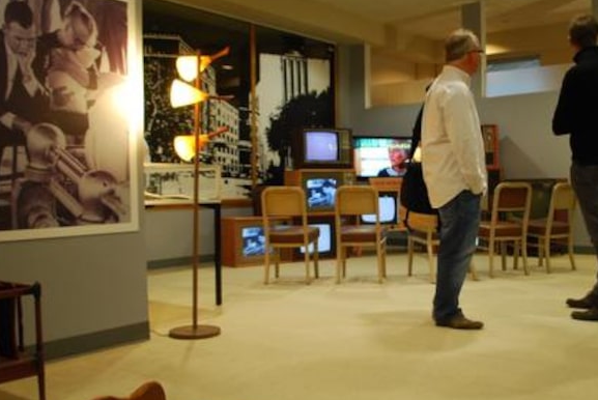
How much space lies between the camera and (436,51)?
1164cm

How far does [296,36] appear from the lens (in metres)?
9.22

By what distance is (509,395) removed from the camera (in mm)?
2676

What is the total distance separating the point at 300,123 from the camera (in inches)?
361

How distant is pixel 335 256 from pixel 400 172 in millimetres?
1633

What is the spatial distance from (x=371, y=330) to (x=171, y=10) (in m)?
4.96

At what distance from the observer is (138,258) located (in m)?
3.89

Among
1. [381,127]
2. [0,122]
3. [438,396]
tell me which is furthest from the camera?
[381,127]

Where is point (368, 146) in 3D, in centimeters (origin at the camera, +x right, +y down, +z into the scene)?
(90, -69, 895)

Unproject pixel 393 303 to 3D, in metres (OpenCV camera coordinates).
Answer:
(0.66, 0.72, 4.82)

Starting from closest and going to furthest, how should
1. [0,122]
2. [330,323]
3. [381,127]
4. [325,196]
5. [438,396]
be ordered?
[438,396] → [0,122] → [330,323] → [325,196] → [381,127]

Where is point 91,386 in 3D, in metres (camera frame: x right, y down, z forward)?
(-0.88, 0.80, 3.04)

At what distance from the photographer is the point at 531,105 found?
8.37 metres

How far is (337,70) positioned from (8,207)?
278 inches

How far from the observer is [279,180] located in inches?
347

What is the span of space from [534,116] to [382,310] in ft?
15.7

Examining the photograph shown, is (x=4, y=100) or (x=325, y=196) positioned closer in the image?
(x=4, y=100)

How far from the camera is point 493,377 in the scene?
292 cm

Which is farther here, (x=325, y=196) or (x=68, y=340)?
(x=325, y=196)

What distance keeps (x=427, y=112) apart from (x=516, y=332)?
1311mm

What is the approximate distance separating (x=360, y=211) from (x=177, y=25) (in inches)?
131

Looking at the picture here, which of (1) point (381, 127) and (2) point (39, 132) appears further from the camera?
(1) point (381, 127)

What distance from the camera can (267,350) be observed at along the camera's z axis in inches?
140
